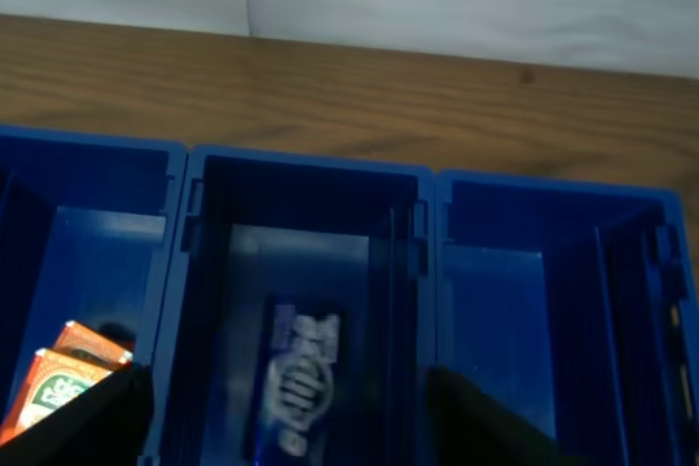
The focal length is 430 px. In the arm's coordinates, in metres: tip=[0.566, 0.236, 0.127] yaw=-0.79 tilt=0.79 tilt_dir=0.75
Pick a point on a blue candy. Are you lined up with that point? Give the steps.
Blue candy: pixel (298, 356)
Where the gripper would land if lowered vertically: (288, 365)
Error right in the picture ≈ 0.006 m
Error up in the picture ≈ 0.004 m
Picture right, in the arm's axes = (cos(yaw), sin(yaw)) = (cos(-0.79), sin(-0.79)) = (0.704, -0.710)
Picture up, in the arm's axes = (-sin(yaw), cos(yaw)) = (0.710, 0.704)
Move = error right × picture right + error up × picture up = 0.006 × (0.704, -0.710) + 0.004 × (0.710, 0.704) = (0.007, -0.001) m
New position = tip + move = (0.566, 0.236) + (0.007, -0.001) = (0.573, 0.235) m
Distance to move = √(0.007² + (-0.001)²) = 0.007 m
Lined up (within 0.02 m)? 0.007 < 0.02, so yes
